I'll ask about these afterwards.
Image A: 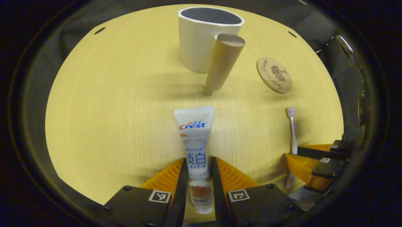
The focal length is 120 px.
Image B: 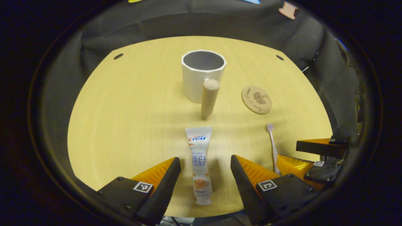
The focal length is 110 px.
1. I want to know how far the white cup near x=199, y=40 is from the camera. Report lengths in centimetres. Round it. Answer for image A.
11
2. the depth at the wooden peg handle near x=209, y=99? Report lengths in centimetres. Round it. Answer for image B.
16
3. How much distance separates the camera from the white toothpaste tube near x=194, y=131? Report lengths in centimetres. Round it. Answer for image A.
14
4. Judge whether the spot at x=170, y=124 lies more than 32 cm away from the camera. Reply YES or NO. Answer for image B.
NO.
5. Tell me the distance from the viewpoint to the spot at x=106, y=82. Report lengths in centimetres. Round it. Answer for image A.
16
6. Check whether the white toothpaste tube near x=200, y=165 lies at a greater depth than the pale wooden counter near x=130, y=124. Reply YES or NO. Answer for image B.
NO.
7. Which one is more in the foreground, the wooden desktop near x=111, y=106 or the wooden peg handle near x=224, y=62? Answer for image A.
wooden peg handle
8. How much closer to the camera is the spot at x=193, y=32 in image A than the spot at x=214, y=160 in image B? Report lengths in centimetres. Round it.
9
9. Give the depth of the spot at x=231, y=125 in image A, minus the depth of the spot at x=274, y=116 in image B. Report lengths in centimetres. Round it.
-8
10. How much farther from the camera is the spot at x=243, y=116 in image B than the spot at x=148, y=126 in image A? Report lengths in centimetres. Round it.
9
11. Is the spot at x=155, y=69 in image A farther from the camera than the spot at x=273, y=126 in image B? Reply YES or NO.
NO.
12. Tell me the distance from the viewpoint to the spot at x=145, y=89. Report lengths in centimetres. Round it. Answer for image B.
26
